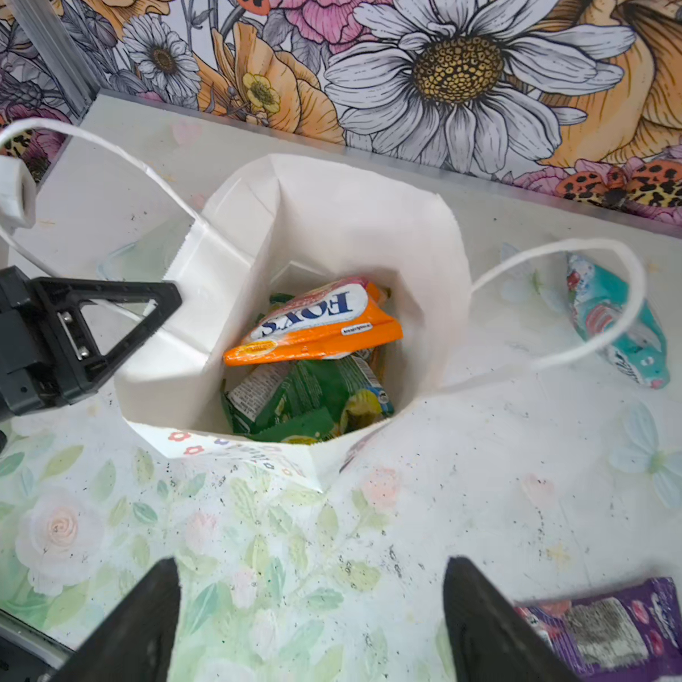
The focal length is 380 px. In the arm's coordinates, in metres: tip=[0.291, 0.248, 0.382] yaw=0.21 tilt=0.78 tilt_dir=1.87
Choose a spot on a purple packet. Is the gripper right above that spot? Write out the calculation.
Purple packet: pixel (615, 631)
Where the gripper would land: (335, 509)
Error right in the image ≈ 0.270 m
Error up in the image ≈ -0.102 m
Image right, in the arm's axes = (cos(yaw), sin(yaw)) = (cos(0.21), sin(0.21)) = (0.978, 0.208)
Image up, in the arm's axes = (-sin(yaw), cos(yaw)) = (-0.208, 0.978)
Move = error right × image right + error up × image up = 0.270 × (0.978, 0.208) + (-0.102) × (-0.208, 0.978) = (0.285, -0.044) m
Target = tip + move = (0.291, 0.248) + (0.285, -0.044) = (0.576, 0.204) m
Length of the move = √(0.285² + (-0.044)²) = 0.288 m
Lined up (within 0.02 m)? 0.288 ≥ 0.02, so no
